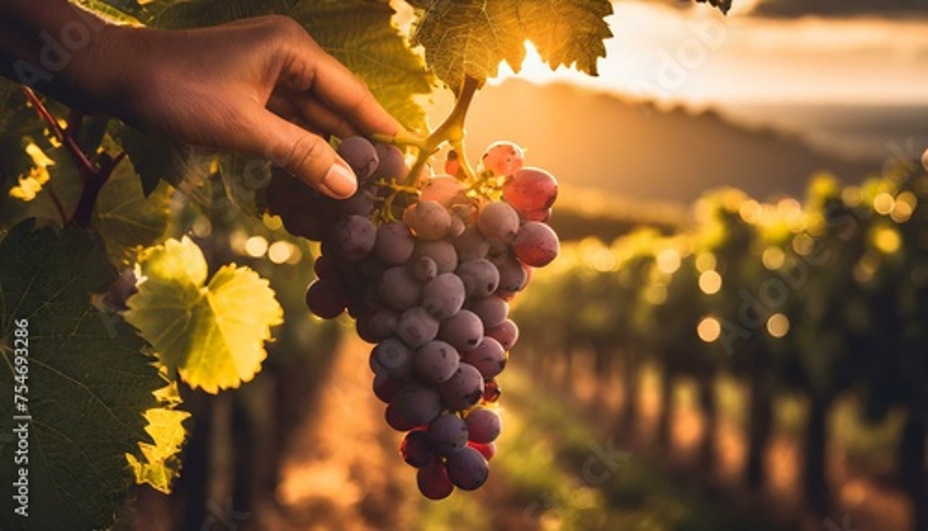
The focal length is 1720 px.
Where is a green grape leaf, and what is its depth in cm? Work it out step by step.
Pixel: (203, 316)
Edge pixels: (140, 262), (258, 366)
Span in the image = sqrt((258 - 140)^2 + (366 - 262)^2) = 157 px
Real span ≈ 9.9 cm
Depth = focal length * real span / span in the image = 1720 * 9.9 / 157 = 108.5 cm
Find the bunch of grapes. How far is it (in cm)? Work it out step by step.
Pixel: (427, 290)
Edge pixels: (398, 149), (461, 487)
Span in the image = sqrt((461 - 398)^2 + (487 - 149)^2) = 344 px
Real span ≈ 17.6 cm
Depth = focal length * real span / span in the image = 1720 * 17.6 / 344 = 88.0 cm
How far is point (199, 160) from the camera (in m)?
0.97
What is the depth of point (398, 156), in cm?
88.2
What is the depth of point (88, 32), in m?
0.84
